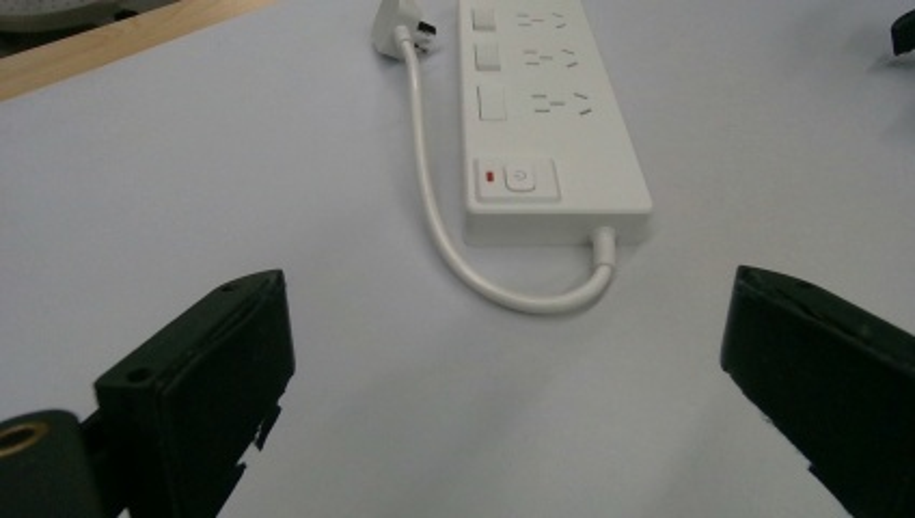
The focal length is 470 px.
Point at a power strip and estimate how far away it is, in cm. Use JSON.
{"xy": [553, 180], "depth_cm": 21.7}
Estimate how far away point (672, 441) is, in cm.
17.6
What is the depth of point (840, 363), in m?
0.068
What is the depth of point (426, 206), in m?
0.221
